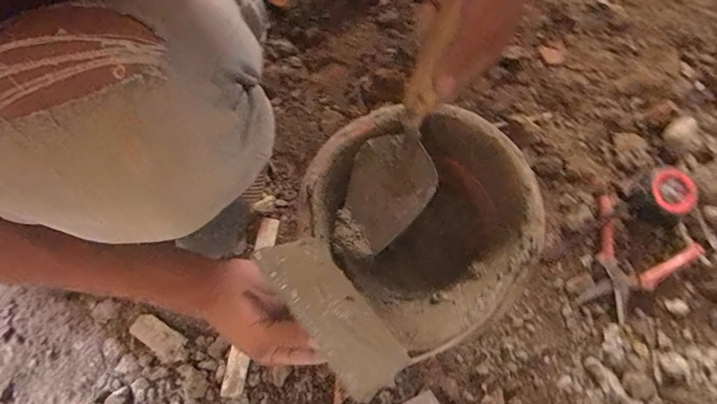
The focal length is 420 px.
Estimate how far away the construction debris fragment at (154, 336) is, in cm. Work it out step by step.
Opposite edges: (137, 317), (184, 360)
Actual size parallel to the image plane ≈ 8.4 cm
Apparent size = √((184 - 137)² + (360 - 317)²) = 64 px
Distance = focal length × actual size / apparent size = 420 × 8.4 / 64 = 55.1 cm
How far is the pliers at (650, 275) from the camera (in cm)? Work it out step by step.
Opposite edges: (598, 197), (702, 254)
Actual size parallel to the image plane ≈ 16.2 cm
Apparent size = √((702 - 598)² + (254 - 197)²) = 119 px
Distance = focal length × actual size / apparent size = 420 × 16.2 / 119 = 57.2 cm
